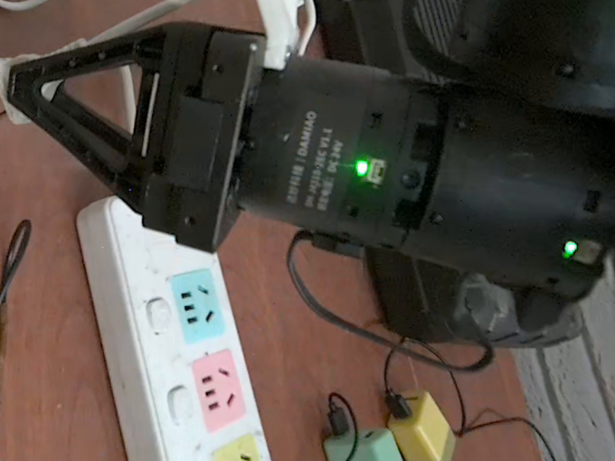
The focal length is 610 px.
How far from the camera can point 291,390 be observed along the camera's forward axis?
0.436m

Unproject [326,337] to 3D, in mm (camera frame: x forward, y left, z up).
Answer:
(487, -8, -72)

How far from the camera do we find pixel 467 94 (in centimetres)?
21.4

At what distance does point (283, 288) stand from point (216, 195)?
0.252 metres

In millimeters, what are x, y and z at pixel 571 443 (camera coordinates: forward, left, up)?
(873, -273, -221)

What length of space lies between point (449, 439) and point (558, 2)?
435 mm

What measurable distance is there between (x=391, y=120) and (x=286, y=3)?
0.166ft

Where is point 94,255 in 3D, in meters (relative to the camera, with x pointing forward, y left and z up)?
(0.299, 0.106, -0.014)

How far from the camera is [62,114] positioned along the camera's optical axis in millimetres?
233

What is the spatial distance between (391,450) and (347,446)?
27 millimetres

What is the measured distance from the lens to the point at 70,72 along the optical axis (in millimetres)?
230

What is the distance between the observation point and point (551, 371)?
883 mm

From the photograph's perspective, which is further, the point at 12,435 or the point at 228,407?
the point at 228,407

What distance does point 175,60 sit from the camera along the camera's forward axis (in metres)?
0.205

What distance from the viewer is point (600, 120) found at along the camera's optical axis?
0.213 meters

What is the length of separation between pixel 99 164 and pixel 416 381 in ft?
1.369

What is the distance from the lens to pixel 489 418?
704 mm

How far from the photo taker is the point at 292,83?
21.3 cm

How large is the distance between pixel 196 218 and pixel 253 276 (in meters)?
0.220
